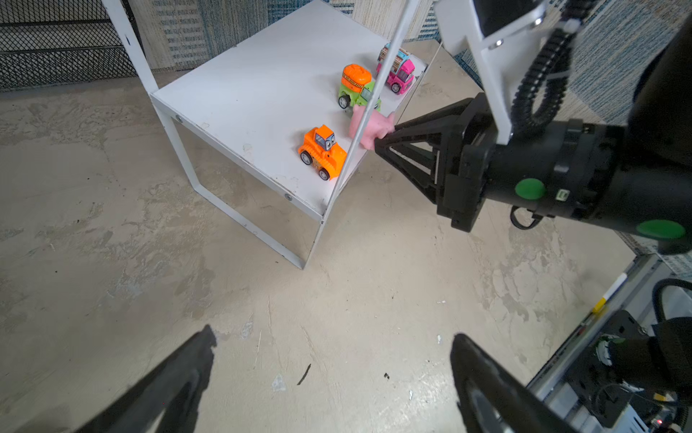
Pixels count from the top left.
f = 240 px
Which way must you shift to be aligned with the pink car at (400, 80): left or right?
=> right
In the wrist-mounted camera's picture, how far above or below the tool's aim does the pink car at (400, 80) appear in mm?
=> up 86mm
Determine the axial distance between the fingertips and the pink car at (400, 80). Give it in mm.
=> approx. 268mm
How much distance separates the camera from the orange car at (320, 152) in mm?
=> approx. 214mm
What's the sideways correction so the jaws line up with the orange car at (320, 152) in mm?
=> left 7mm
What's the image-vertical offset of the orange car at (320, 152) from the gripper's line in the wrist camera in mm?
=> up 33mm
